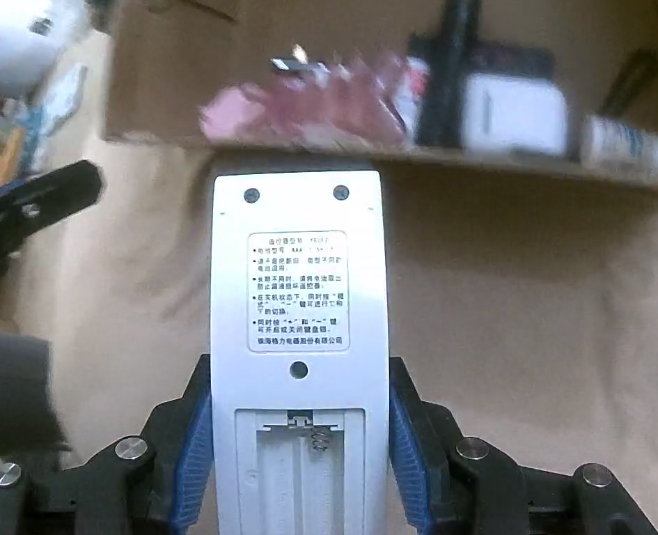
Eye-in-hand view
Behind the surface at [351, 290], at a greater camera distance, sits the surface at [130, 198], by eight inches.
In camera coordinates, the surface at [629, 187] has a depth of seven inches.
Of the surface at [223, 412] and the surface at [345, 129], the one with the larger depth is the surface at [345, 129].
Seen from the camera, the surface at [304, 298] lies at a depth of four inches.
